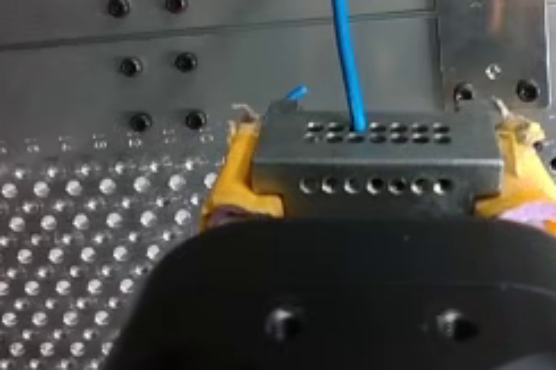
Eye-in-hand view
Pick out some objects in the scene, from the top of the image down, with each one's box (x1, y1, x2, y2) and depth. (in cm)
1. black bolt: [175, 52, 197, 73]; 35.1 cm
2. black bolt: [118, 57, 143, 77]; 35.7 cm
3. black bolt: [515, 79, 540, 102]; 32.6 cm
4. black bolt: [129, 111, 152, 134]; 36.3 cm
5. black bolt: [184, 111, 209, 132]; 35.9 cm

